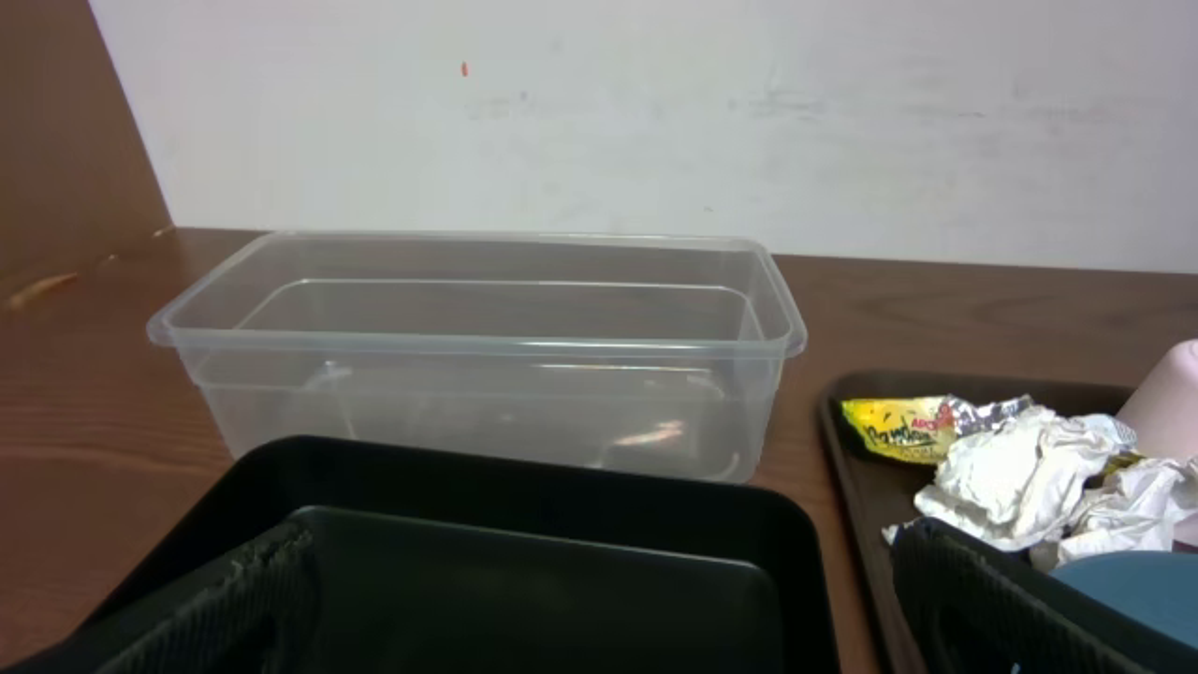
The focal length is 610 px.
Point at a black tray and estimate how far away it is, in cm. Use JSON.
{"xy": [545, 564], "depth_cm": 28.6}
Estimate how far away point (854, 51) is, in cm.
50.8
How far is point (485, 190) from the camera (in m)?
0.608
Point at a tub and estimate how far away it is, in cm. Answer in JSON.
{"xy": [489, 347], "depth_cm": 28.4}
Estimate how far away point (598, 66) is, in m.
0.538
